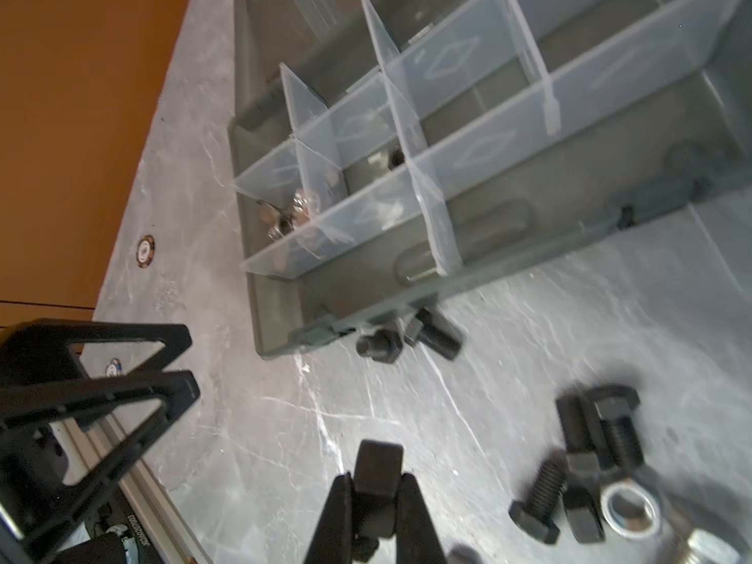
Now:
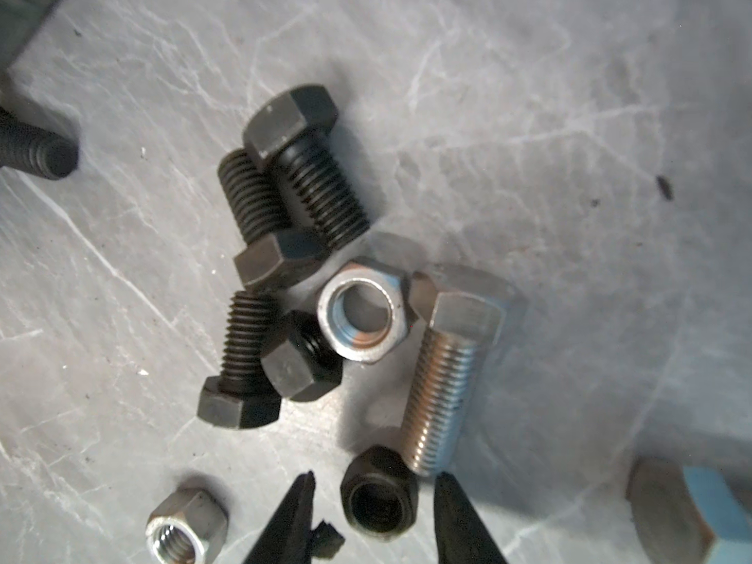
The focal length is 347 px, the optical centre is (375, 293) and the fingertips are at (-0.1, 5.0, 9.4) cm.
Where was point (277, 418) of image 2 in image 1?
[555, 543]
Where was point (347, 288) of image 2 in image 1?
[622, 491]
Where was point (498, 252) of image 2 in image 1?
[728, 508]
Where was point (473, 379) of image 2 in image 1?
out of view
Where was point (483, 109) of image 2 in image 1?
[730, 427]
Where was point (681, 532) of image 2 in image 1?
out of view
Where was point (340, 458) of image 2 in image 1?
out of view
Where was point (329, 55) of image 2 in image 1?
[632, 362]
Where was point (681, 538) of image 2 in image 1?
out of view
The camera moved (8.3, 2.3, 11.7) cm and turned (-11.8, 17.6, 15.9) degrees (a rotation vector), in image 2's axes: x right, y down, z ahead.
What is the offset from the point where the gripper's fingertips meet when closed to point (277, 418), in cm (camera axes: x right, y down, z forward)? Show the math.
Same point in image 1: (555, 543)
Lens distortion: small
Without the rotation = (555, 543) rotated by (11.8, -17.6, -15.9) degrees = (464, 395)
Disparity in x = 464 − 277 = 187 px
Pixels from centre = 464 − 375 = 89 px
Depth = (focal length × move right − pixels from centre × move ahead) ÷ disparity = (347 × 8.3 − 89 × 11.7) ÷ 187 = (2880.1 − 1041.3) ÷ 187 = 1838.8 ÷ 187 = 9.8 cm
Right of the camera ≈ -2.8 cm
Down from the camera ≈ 3.3 cm
From the fingertips = (right, down, depth) − fingertips = (-2.8, 3.3, 9.8) − (-0.1, 5.0, 9.4) = (-2.7, -1.7, 0.4) cm
Is that point where the fingertips would close? maybe
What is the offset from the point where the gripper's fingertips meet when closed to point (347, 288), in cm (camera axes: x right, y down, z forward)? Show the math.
Same point in image 1: (622, 491)
Lens distortion: small
Without the rotation = (622, 491) rotated by (11.8, -17.6, -15.9) degrees = (502, 339)
Disparity in x = 502 − 347 = 155 px
Pixels from centre = 502 − 375 = 127 px
Depth = (focal length × move right − pixels from centre × move ahead) ÷ disparity = (347 × 8.3 − 127 × 11.7) ÷ 155 = (2880.1 − 1485.9) ÷ 155 = 1394.2 ÷ 155 = 9.0 cm
Right of the camera = (x − centre x) × depth ÷ focal length = (347 − 375) × 9.0 ÷ 347 = -0.7 cm
Down from the camera = (y − centre y) × depth ÷ focal length = (288 − 293) × 9.0 ÷ 347 = -0.1 cm
From the fingertips = (right, down, depth) − fingertips = (-0.7, -0.1, 9.0) − (-0.1, 5.0, 9.4) = (-0.6, -5.1, -0.4) cm
Is that point where the fingertips would close? no
